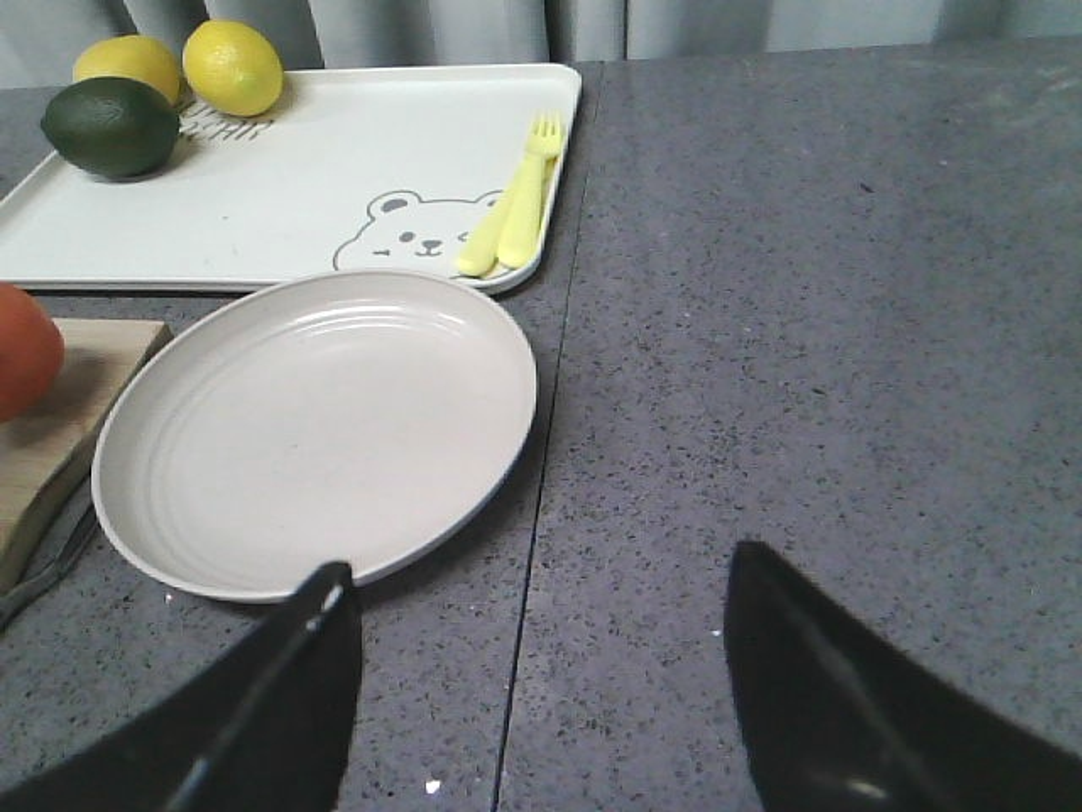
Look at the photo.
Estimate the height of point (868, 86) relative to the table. 0.000 meters.
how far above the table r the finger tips 0.182 meters.
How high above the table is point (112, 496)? 0.022 meters.
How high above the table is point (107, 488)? 0.024 meters.
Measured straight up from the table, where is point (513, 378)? 0.018 meters.
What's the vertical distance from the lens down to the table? 0.287 meters.
